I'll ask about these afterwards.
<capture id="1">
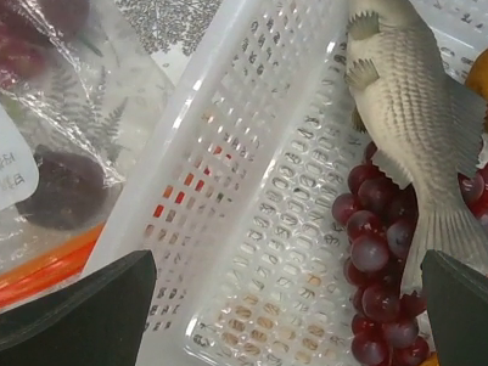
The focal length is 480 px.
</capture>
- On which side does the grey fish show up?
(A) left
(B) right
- B
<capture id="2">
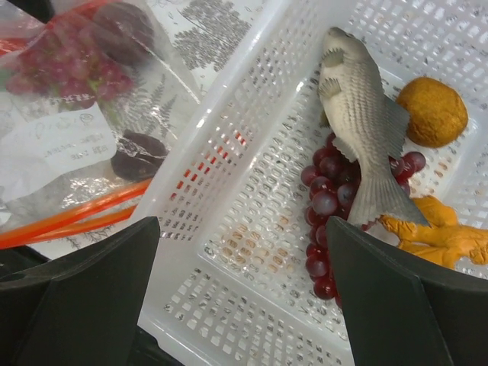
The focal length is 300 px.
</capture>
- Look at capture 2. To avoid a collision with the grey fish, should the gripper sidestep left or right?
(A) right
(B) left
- B
